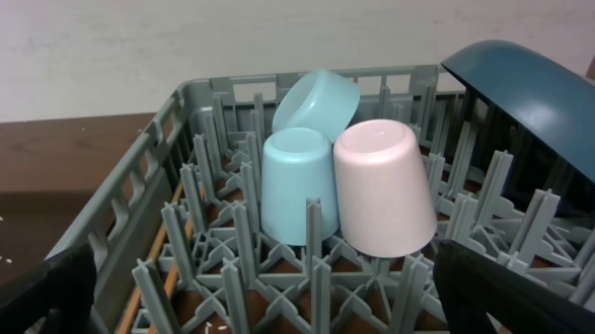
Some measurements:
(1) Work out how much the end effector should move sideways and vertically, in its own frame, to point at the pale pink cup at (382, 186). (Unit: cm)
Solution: 7.6cm to the right, 4.1cm down
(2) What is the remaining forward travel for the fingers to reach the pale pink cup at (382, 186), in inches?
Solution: ~4.6in
